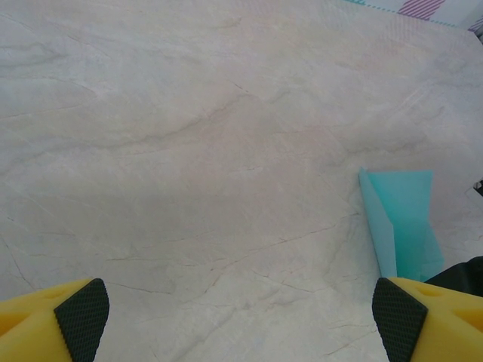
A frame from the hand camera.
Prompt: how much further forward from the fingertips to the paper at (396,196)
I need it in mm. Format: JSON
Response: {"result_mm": 226}

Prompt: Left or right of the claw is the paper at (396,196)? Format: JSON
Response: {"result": "right"}

